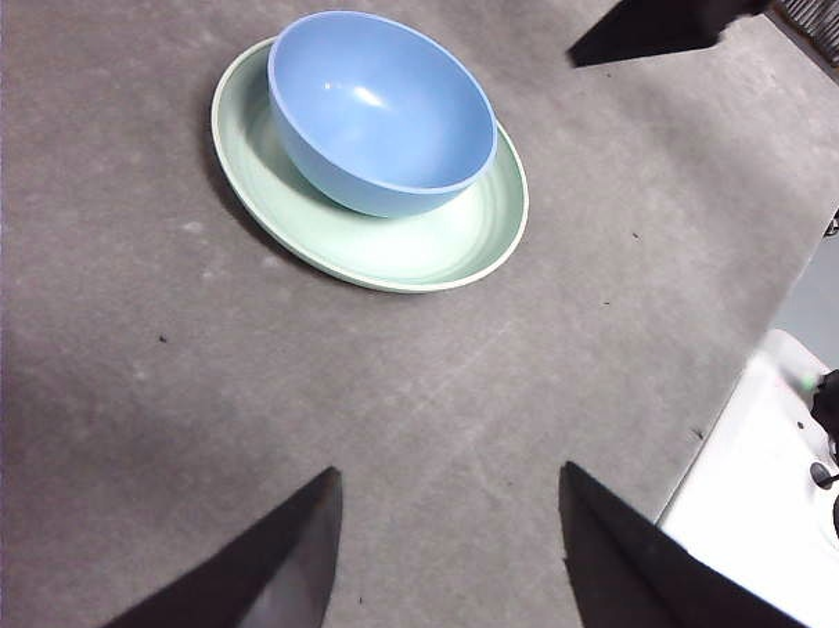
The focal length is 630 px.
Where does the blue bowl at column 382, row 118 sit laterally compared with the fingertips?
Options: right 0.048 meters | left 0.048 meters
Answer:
left 0.048 meters
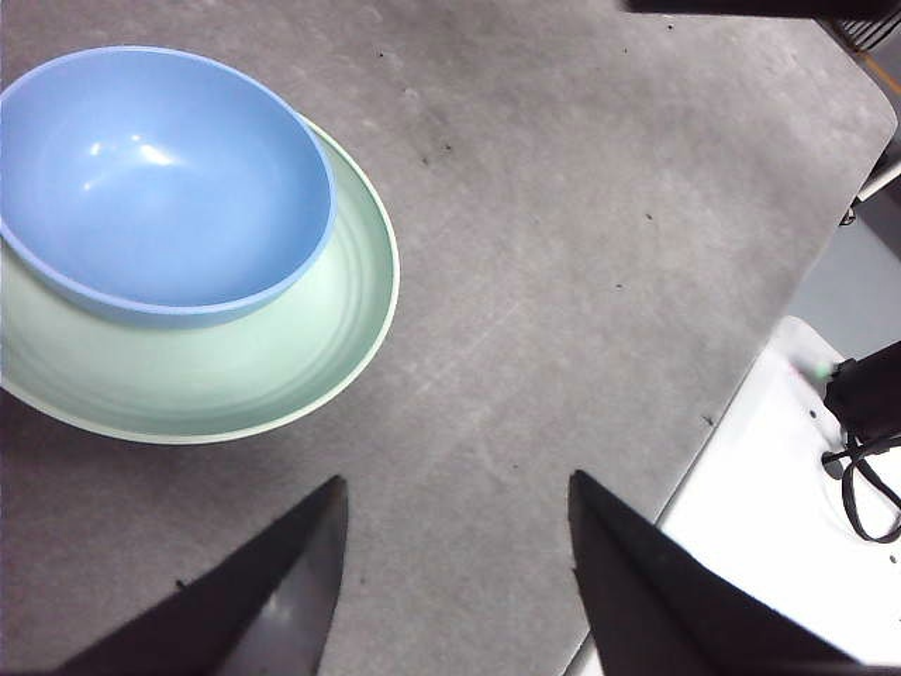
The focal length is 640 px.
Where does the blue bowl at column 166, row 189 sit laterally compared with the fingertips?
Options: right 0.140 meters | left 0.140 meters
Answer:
left 0.140 meters
